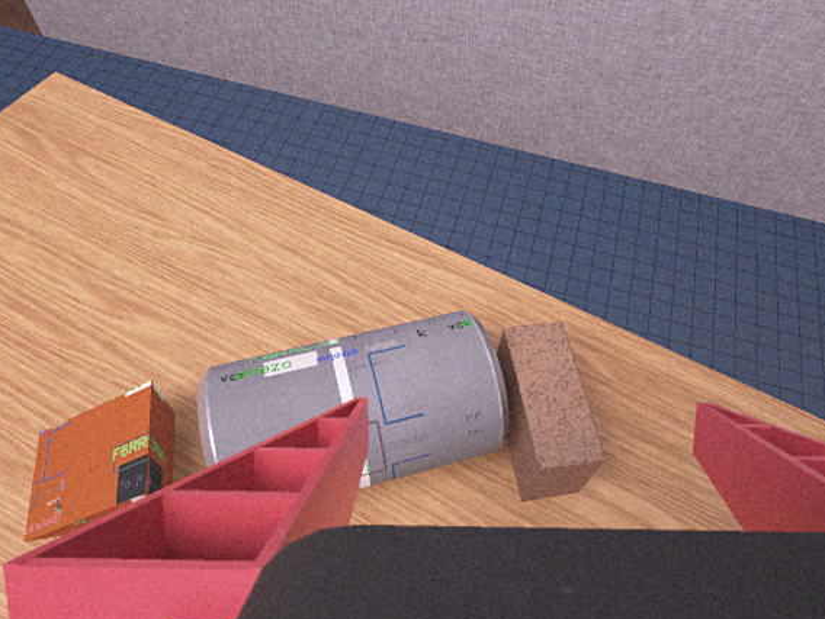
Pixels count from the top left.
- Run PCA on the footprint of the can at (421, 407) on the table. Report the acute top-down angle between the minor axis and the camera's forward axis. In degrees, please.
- about 15°
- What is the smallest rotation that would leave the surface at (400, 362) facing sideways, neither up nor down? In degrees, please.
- about 86°
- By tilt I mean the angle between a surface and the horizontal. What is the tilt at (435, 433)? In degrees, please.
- about 54°
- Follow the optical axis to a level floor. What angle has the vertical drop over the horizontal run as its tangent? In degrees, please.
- about 59°
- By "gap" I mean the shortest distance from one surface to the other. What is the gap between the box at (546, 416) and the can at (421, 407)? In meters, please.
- about 0.007 m
